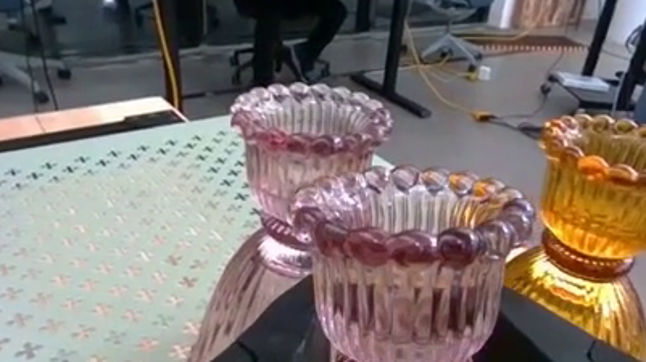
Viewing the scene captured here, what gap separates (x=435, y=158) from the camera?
8.345 feet

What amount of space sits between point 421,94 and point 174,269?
3.258 m

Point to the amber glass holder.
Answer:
[611, 221]

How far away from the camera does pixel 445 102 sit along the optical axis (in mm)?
3251

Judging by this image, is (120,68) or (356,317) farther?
(120,68)

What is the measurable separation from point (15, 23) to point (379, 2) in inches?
96.38

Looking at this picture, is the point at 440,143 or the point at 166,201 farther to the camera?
the point at 440,143

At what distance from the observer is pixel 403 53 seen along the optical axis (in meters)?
3.824

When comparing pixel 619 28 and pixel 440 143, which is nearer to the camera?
pixel 440 143

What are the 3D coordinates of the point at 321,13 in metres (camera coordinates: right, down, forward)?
(-0.002, -0.956, 3.044)

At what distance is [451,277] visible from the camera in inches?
2.73

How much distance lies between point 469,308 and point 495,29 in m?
4.847

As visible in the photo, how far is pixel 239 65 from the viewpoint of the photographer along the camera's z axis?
353.3cm

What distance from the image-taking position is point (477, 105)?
10.682ft

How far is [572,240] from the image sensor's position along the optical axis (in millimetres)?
120

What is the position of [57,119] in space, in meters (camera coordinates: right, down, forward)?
(-0.338, -0.077, 0.693)

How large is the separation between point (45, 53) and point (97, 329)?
11.920ft

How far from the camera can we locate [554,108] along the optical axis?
3.300m
